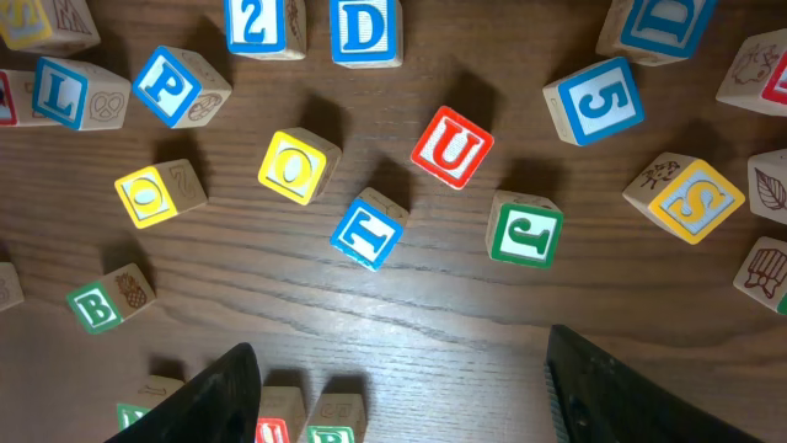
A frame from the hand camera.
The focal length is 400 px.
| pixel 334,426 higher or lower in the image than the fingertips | lower |
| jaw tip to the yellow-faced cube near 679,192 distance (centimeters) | 16.3 |
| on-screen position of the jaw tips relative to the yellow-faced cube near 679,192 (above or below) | below |
